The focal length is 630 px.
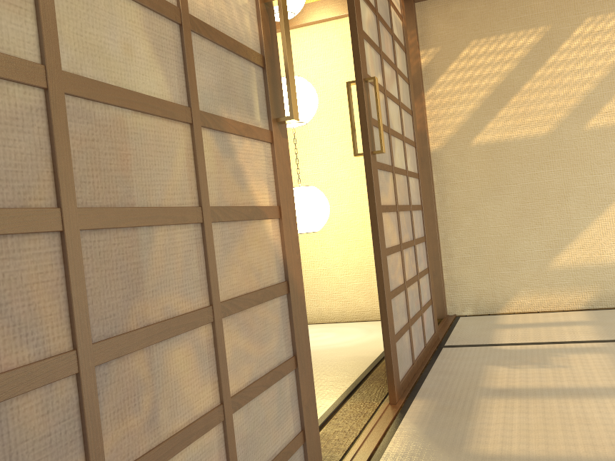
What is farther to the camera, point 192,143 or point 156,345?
point 192,143

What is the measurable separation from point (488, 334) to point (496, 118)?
5.11ft

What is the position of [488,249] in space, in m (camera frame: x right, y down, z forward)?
(1.25, 0.13, 4.42)

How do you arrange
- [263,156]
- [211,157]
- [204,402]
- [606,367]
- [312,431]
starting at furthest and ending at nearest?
1. [606,367]
2. [312,431]
3. [263,156]
4. [211,157]
5. [204,402]

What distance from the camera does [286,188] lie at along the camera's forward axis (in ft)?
5.11

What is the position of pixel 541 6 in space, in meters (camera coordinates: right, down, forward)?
(1.54, -1.49, 4.26)

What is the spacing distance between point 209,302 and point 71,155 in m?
0.41

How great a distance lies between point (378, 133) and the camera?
107 inches

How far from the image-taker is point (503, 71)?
14.3 feet

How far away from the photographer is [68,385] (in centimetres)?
78

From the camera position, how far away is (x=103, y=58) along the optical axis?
36.0 inches

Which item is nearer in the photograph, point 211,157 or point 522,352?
point 211,157

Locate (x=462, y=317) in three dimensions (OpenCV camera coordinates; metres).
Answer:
(1.06, 0.59, 4.35)

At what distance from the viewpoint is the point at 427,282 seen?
3.60 meters

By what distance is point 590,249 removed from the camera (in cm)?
422

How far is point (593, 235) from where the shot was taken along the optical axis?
13.8 feet

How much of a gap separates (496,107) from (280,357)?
3.42 m

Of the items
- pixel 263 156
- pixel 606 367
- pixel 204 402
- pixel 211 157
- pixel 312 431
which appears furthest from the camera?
pixel 606 367

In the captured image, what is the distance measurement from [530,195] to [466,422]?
8.22 ft

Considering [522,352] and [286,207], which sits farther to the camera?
[522,352]

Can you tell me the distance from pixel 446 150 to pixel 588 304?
1394mm

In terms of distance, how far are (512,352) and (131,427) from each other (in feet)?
8.55

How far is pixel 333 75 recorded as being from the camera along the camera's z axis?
4698 mm
